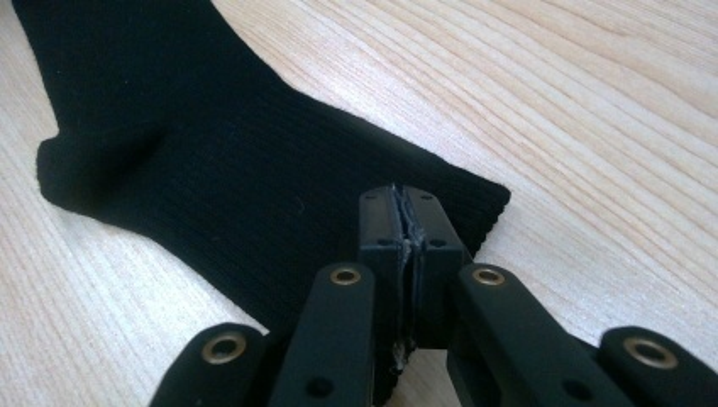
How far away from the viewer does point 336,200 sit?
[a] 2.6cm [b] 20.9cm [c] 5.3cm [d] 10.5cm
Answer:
[d] 10.5cm
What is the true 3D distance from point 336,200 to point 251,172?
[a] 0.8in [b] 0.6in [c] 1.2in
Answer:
[c] 1.2in
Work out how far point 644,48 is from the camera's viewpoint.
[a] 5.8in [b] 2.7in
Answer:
[a] 5.8in
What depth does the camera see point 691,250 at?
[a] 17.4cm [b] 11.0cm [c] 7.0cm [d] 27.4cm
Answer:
[b] 11.0cm
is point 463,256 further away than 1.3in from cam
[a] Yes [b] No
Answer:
[a] Yes
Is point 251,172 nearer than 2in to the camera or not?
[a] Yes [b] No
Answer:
[b] No
